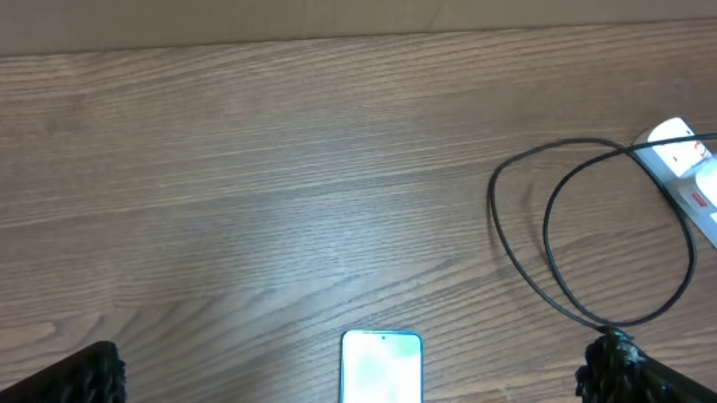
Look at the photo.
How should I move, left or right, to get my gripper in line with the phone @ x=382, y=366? right
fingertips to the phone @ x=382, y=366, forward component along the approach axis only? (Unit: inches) 9.2 in
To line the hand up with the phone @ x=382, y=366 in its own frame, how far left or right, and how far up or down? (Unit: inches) right: 1.5 in and down: 9.4 in
